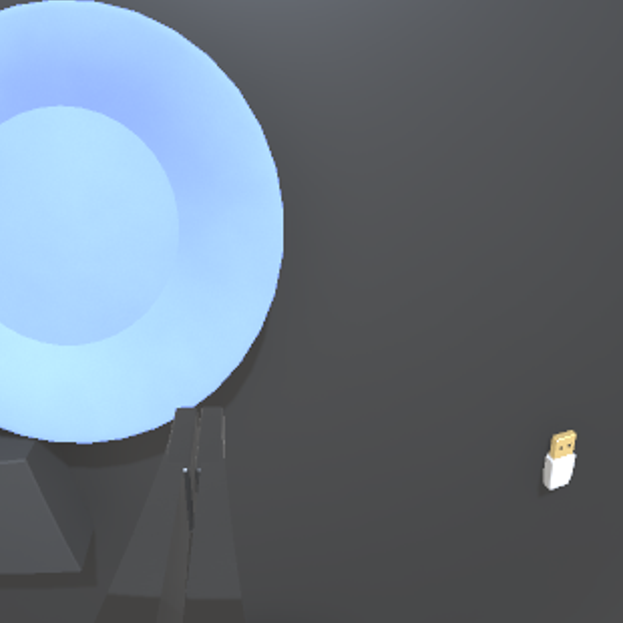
The side offset from the fingertips to the plate at [71, 222] works out to 4.7 centimeters to the left.
The side offset from the fingertips to the spot at [585, 483] works out to 20.0 centimeters to the right.
The side offset from the fingertips to the plug at [559, 461] works out to 16.6 centimeters to the right.
